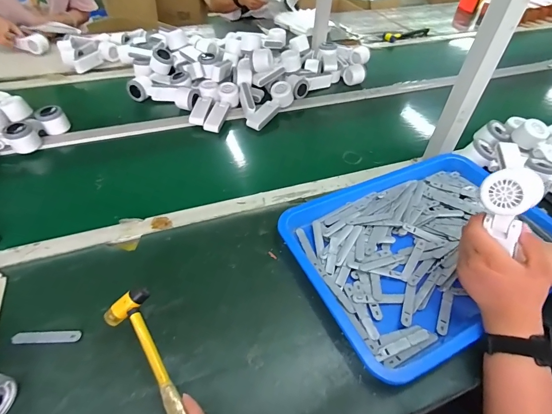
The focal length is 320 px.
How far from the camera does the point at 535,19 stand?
158.1 cm

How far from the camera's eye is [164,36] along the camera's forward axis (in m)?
1.026

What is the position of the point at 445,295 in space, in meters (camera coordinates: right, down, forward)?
(0.277, 0.144, 0.519)

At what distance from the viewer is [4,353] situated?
44.7cm

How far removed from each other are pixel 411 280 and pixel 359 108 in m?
0.808

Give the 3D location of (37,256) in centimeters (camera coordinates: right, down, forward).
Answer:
(-41.2, 8.7, 54.7)

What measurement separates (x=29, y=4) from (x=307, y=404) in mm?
1686

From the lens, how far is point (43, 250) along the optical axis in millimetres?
551

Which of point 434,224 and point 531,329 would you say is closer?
point 531,329

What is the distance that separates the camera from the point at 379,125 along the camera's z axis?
122.7 cm

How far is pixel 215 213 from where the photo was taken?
24.82 inches

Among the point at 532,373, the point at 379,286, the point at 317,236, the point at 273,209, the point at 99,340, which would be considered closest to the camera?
the point at 532,373

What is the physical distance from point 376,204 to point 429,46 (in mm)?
1101

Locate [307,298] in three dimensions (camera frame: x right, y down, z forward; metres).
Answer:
(0.053, 0.151, 0.523)

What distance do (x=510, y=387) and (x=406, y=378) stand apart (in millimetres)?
122

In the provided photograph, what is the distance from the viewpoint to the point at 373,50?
134.2 cm

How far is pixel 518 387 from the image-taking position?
0.386 meters

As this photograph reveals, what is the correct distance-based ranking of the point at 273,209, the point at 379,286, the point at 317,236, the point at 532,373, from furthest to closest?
the point at 273,209 → the point at 317,236 → the point at 379,286 → the point at 532,373

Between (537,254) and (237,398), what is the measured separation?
0.428 m

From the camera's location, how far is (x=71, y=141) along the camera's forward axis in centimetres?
77.8

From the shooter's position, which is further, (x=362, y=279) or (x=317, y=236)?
(x=317, y=236)

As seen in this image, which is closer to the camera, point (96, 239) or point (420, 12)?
point (96, 239)

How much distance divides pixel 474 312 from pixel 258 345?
333mm
